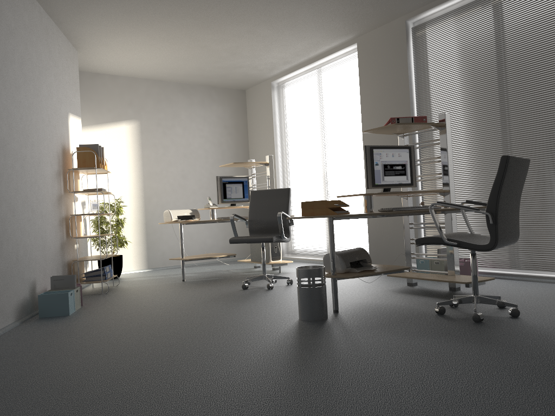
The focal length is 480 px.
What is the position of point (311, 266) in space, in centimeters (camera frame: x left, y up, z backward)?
(-25, -43, -355)

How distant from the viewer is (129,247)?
7.26m

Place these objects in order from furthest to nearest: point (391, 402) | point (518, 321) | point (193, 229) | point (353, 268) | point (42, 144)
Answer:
1. point (193, 229)
2. point (42, 144)
3. point (353, 268)
4. point (518, 321)
5. point (391, 402)

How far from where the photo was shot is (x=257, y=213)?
538 cm

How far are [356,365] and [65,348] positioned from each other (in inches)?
71.9

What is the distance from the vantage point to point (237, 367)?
243cm

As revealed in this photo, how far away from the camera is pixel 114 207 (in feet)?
23.5

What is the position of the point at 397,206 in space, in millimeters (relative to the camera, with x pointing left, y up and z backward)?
(-1444, 16, -5807)

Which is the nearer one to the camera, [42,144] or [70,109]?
[42,144]

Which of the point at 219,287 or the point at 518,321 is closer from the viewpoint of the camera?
the point at 518,321

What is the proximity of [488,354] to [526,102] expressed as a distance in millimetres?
3047

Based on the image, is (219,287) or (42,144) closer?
(42,144)

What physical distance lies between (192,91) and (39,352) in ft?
18.9

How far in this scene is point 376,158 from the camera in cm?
415

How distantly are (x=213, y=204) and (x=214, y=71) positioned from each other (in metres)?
2.27

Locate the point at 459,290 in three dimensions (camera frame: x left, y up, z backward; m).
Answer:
(-1.61, -0.72, -4.23)

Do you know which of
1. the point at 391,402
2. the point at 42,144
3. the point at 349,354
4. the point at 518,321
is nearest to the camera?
the point at 391,402

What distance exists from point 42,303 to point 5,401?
2.08m

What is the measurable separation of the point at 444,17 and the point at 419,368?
4283mm

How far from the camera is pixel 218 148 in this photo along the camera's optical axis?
26.9ft

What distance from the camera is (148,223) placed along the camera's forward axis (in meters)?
7.44

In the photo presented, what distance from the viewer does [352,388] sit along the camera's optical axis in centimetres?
206

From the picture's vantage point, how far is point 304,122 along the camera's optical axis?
24.6 feet
